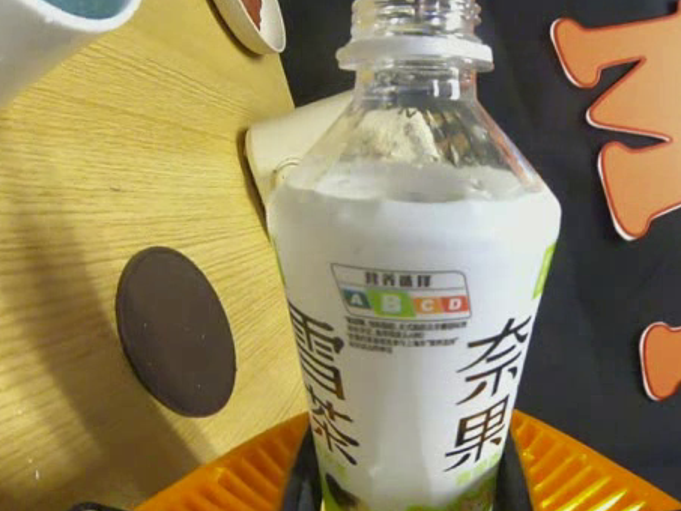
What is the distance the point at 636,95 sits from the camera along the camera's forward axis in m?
0.512

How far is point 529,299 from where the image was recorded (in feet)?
0.288

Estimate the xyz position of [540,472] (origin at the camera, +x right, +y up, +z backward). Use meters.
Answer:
(0.045, -0.061, -0.101)

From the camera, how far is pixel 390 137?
8.4 cm

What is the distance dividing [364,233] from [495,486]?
0.089m

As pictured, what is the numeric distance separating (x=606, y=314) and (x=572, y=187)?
202mm

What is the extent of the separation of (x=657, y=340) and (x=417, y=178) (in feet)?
2.173

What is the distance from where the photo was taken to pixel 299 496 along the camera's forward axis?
0.102m

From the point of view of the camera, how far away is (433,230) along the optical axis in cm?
7.4

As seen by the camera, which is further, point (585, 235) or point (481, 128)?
point (585, 235)

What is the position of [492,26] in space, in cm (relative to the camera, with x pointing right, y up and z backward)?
(18.5, 33.1, -53.6)

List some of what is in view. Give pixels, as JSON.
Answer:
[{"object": "dark round coaster", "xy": [175, 331]}, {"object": "clear bottle", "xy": [411, 311]}]

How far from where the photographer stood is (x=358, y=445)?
0.331 ft

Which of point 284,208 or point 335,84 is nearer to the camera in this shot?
point 284,208

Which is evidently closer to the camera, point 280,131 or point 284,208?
point 284,208

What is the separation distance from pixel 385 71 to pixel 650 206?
23.42 inches

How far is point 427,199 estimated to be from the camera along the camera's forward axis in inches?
2.97

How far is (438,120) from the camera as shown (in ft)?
0.277
